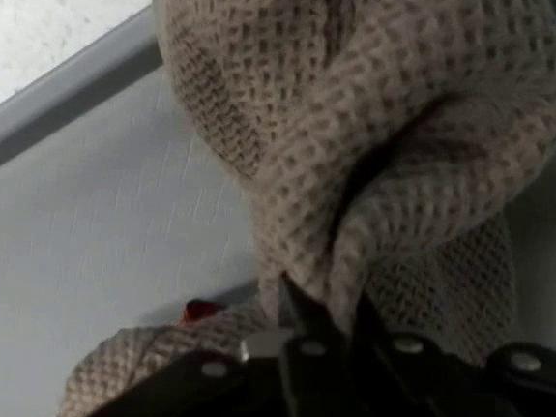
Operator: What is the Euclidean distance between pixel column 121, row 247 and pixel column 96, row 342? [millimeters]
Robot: 50 millimeters
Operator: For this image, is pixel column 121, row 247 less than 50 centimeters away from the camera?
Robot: yes
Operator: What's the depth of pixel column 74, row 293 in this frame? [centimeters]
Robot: 30.2 centimeters
